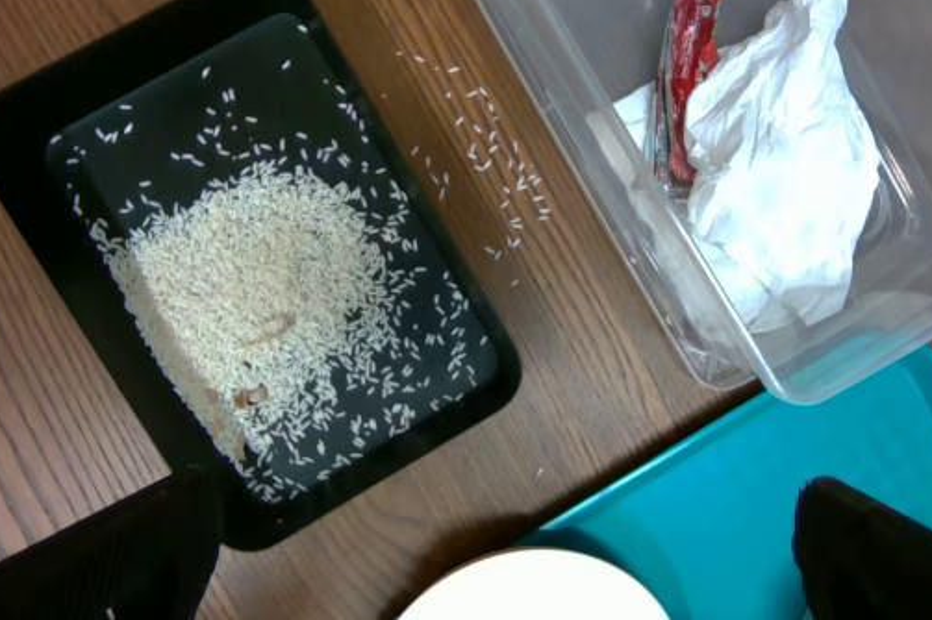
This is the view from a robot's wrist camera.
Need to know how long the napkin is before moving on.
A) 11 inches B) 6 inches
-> B)
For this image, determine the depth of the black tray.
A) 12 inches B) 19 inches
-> A)
